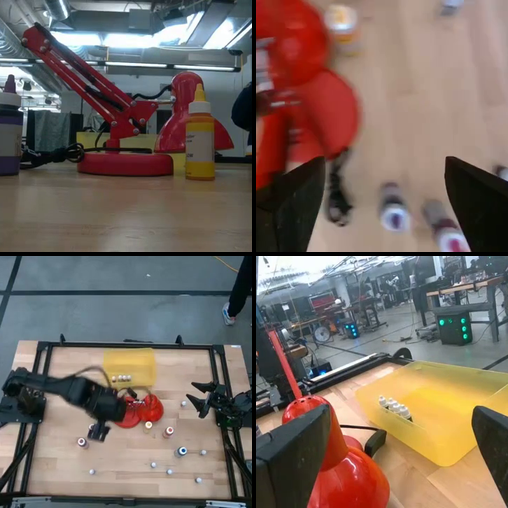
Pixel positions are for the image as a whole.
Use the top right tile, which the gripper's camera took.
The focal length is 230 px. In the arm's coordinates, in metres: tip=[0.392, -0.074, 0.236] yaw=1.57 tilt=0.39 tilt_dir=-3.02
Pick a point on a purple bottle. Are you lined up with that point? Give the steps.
Purple bottle: pixel (394, 209)
Spot straight below the gripper: (380, 146)
Error right in the picture ~ 0.014 m
Error up in the picture ~ -0.068 m
Picture right, in the arm's axes = (cos(yaw), sin(yaw)) = (cos(1.57), sin(1.57)) = (0.001, 1.000)
Picture up, in the arm's axes = (-sin(yaw), cos(yaw)) = (-1.000, 0.001)
Move = error right * picture right + error up * picture up = 0.014 * (0.001, 1.000) + (-0.068) * (-1.000, 0.001) = (0.068, 0.014) m
Target = tip + move = (0.392, -0.074) + (0.068, 0.014) = (0.460, -0.060) m
Length of the move = sqrt(0.068**2 + 0.014**2) = 0.069 m
Lined up (within 0.02 m)? 0.069 >= 0.02, so no
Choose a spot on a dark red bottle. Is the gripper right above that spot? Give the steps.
Dark red bottle: pixel (446, 236)
Spot straight below the gripper: (380, 146)
Error right in the picture ~ 0.072 m
Error up in the picture ~ -0.100 m
Picture right, in the arm's axes = (cos(yaw), sin(yaw)) = (cos(1.57), sin(1.57)) = (0.001, 1.000)
Picture up, in the arm's axes = (-sin(yaw), cos(yaw)) = (-1.000, 0.001)
Move = error right * picture right + error up * picture up = 0.072 * (0.001, 1.000) + (-0.100) * (-1.000, 0.001) = (0.100, 0.072) m
Target = tip + move = (0.392, -0.074) + (0.100, 0.072) = (0.492, -0.002) m
Length of the move = sqrt(0.100**2 + 0.072**2) = 0.123 m
Lined up (within 0.02 m)? 0.123 >= 0.02, so no
